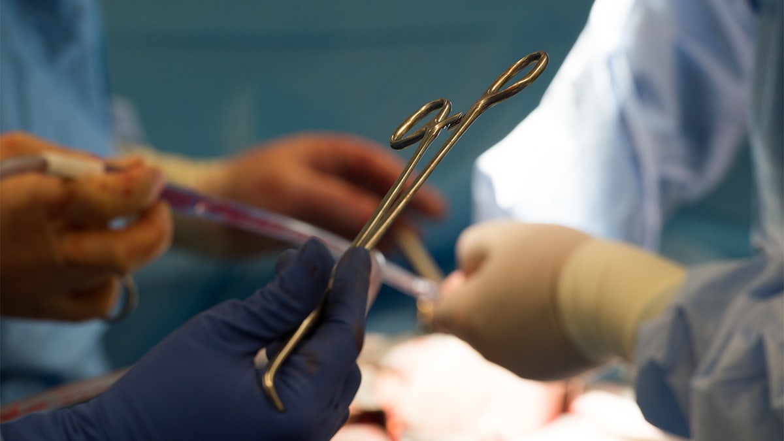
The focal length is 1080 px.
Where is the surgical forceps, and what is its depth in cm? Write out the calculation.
Location: (406, 196)
Edge pixels: (262, 385), (534, 51)
Apparent size = √((534 - 262)² + (385 - 51)²) = 431 px
Real size ≈ 21.0 cm
Depth = focal length × real size / apparent size = 1080 × 21.0 / 431 = 52.6 cm
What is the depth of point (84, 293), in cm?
76.0
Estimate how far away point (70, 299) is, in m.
0.747
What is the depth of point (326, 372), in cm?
52.3
